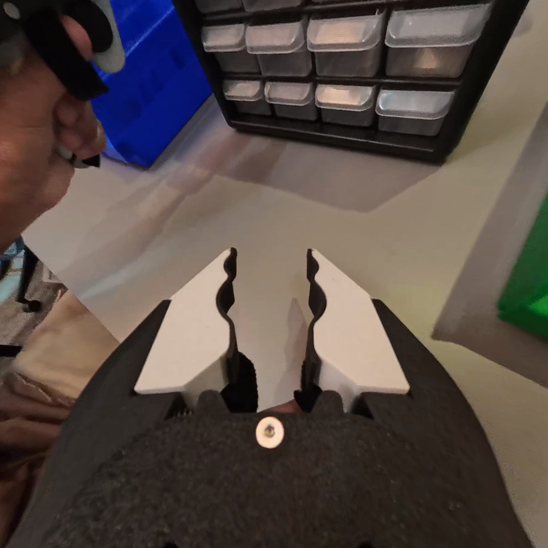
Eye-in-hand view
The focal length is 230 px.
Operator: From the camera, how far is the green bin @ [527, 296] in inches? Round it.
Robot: 5 inches
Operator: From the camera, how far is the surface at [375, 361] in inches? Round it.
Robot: 3 inches
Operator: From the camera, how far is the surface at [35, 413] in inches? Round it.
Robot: 9 inches
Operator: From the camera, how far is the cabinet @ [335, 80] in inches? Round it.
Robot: 8 inches
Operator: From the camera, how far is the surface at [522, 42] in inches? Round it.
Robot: 10 inches
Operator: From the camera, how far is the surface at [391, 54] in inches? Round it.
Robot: 7 inches
